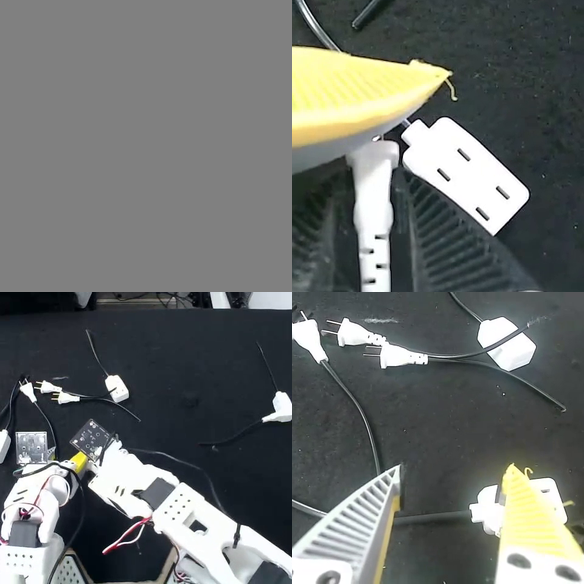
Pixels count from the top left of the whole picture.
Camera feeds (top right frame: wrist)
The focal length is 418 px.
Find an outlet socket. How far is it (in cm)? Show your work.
Position in the image: (467, 172)
Opposite edges: (408, 127), (515, 213)
Size in the image = sqrt((515 - 408)^2 + (213 - 127)^2) = 137 px
Physical size: about 5.7 cm
Depth = focal length * physical size / size in the image = 418 * 5.7 / 137 = 17.4 cm
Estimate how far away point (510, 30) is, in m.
0.21
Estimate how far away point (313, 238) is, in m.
0.10
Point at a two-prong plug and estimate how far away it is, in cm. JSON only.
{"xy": [371, 224], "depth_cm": 11.4}
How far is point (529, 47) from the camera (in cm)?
20.5
